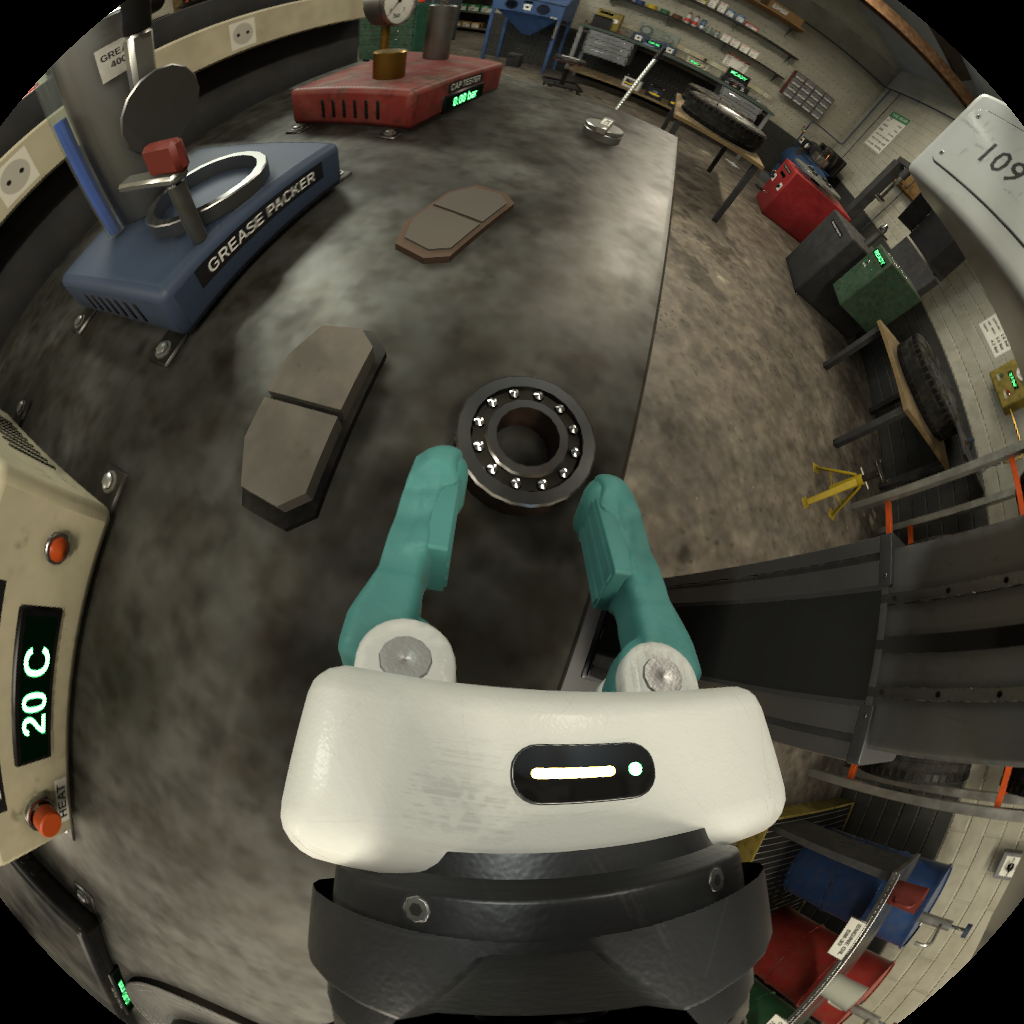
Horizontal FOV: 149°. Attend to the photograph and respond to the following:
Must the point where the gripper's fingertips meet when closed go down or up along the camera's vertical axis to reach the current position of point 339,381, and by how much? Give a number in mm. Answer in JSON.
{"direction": "up", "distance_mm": 60}

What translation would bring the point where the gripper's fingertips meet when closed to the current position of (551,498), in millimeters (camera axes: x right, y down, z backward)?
(15, 0, -59)

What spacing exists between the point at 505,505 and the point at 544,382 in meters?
0.07

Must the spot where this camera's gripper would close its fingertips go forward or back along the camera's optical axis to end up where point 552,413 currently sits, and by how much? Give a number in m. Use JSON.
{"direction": "forward", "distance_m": 0.070}

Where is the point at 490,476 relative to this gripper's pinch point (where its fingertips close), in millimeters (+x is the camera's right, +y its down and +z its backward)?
(-14, -10, -55)

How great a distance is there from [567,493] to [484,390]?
66 millimetres

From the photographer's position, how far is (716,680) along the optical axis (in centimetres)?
42.4

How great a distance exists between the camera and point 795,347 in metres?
1.70

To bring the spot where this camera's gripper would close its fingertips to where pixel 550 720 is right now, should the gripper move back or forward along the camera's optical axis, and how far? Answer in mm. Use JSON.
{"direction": "back", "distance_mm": 78}

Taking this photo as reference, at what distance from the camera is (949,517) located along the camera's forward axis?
1070mm

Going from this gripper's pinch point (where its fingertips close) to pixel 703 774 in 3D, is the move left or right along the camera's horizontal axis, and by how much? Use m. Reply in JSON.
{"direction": "right", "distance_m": 0.023}

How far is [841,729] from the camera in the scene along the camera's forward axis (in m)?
0.22

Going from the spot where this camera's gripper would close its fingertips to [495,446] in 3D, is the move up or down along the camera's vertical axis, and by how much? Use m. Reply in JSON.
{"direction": "up", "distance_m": 0.025}

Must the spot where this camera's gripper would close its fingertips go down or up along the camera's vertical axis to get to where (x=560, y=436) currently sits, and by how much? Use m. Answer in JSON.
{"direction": "up", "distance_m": 0.031}

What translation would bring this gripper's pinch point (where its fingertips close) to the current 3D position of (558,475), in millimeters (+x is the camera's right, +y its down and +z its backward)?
(19, -11, -65)

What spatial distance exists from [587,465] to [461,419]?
6.6cm

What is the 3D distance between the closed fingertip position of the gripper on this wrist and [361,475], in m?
0.10

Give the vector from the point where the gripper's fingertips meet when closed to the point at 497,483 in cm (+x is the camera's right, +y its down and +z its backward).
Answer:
(-1.0, -0.7, -5.5)

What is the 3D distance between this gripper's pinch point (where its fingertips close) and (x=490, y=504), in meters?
0.07

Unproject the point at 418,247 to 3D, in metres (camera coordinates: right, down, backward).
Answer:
(-0.066, -0.187, -0.223)
